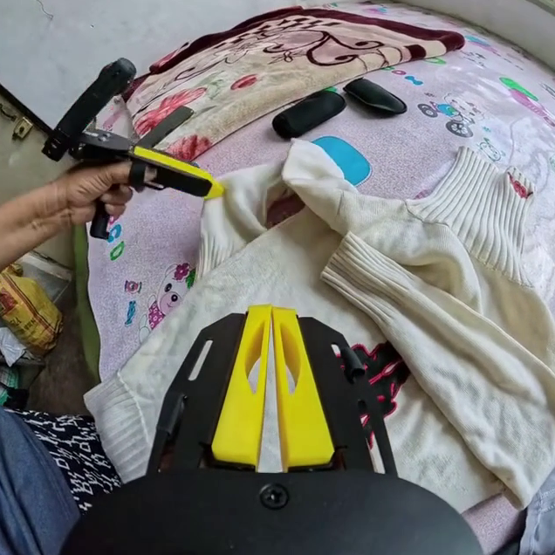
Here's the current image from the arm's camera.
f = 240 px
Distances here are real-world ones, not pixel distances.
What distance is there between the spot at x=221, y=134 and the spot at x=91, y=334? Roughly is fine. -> 586 millimeters
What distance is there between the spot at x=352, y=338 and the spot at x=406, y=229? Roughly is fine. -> 183 millimeters
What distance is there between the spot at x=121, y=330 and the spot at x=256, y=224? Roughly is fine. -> 343 millimeters
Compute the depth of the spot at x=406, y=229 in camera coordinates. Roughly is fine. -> 343 millimeters
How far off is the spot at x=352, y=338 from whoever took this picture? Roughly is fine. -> 316 millimeters
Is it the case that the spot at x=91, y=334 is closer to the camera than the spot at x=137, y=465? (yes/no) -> no
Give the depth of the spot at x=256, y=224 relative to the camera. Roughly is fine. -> 413 millimeters
